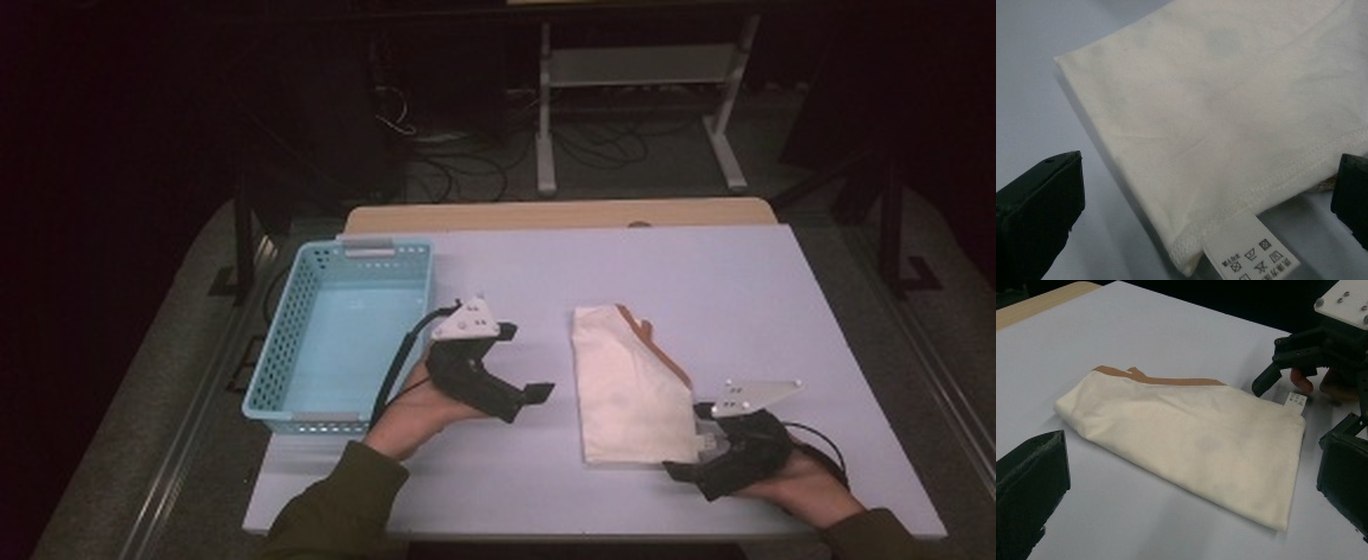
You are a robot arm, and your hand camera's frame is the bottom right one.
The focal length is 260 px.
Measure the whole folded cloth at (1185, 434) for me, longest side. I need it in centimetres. 22.8 centimetres.
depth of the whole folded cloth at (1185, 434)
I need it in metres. 0.260 metres.
